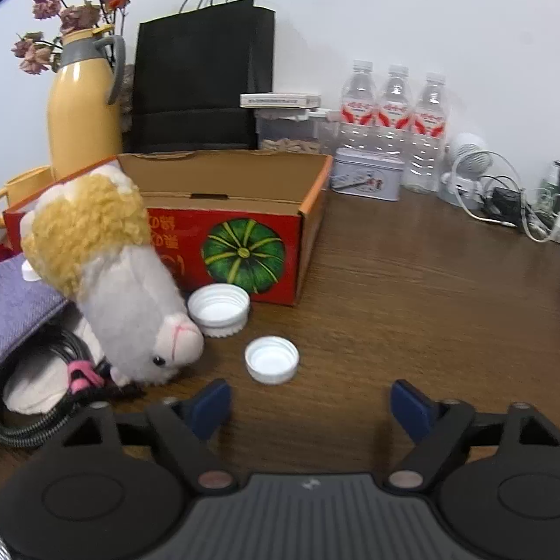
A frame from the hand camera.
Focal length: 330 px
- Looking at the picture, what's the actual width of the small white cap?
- 3.1 cm.
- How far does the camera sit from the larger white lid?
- 20.4 cm.
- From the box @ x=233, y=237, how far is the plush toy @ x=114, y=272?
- 9.5 cm.
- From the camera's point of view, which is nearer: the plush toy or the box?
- The plush toy.
